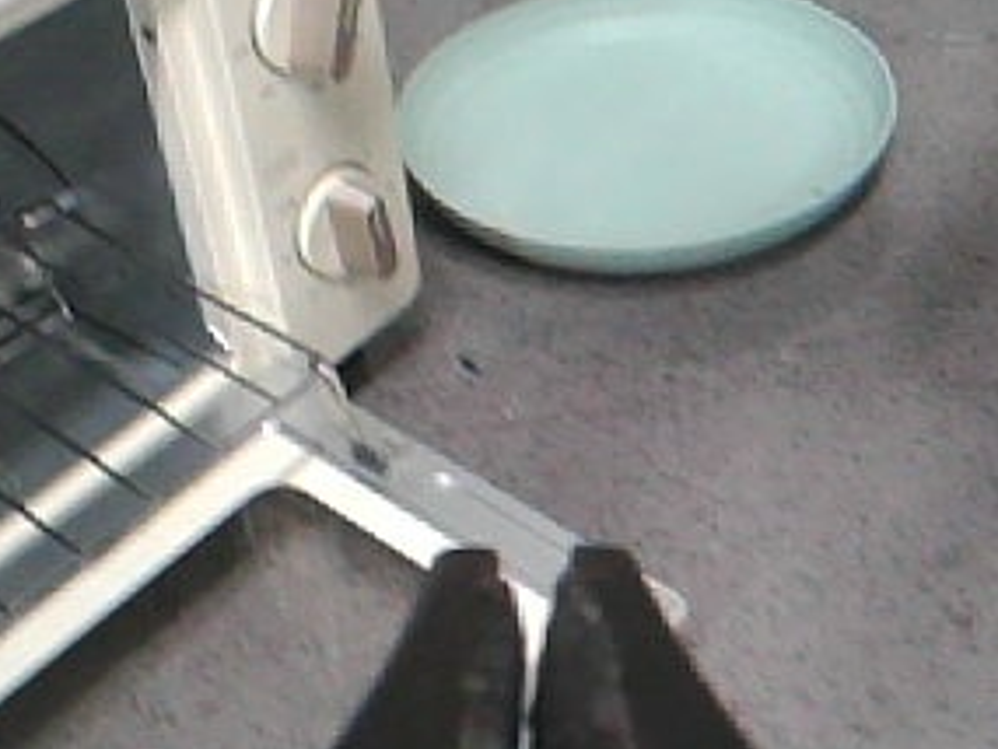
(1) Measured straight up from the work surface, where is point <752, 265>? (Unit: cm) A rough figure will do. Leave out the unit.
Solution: 0
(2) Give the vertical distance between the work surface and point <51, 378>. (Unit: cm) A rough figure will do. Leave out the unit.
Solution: 3
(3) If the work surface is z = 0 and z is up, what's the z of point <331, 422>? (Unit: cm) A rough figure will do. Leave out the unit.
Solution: 4
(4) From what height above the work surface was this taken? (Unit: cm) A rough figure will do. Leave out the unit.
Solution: 39
